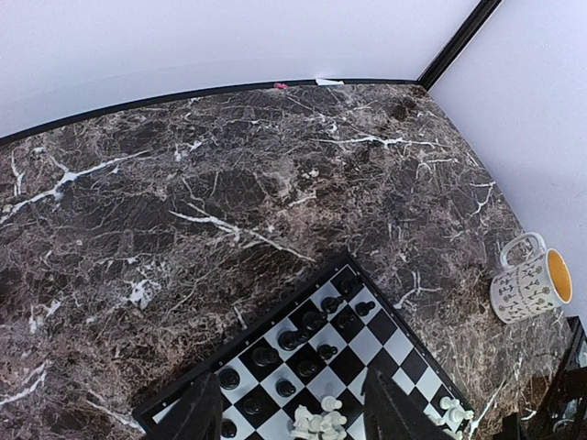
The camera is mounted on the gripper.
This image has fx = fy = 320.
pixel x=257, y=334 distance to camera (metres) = 0.280
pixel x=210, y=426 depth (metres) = 0.073
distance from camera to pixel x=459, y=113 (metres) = 0.698
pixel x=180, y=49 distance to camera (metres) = 0.367
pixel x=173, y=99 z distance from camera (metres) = 0.402
